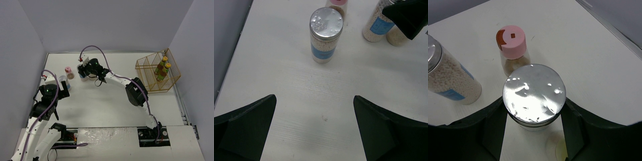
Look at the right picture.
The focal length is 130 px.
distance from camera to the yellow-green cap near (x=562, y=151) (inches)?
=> About 5.9 inches
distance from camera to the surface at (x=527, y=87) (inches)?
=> About 4.5 inches
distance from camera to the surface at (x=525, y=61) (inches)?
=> About 10.2 inches
